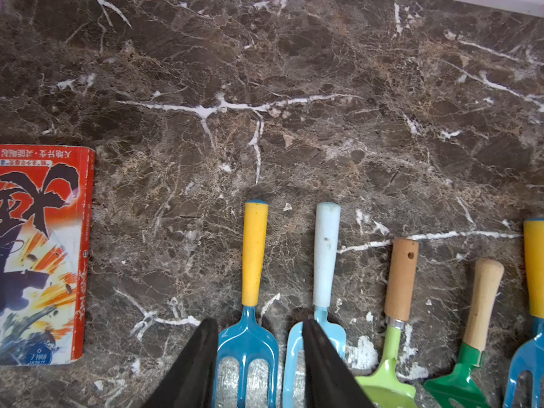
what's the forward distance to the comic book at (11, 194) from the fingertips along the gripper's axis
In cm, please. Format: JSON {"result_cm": 15.2}
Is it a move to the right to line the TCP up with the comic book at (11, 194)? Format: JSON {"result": false}
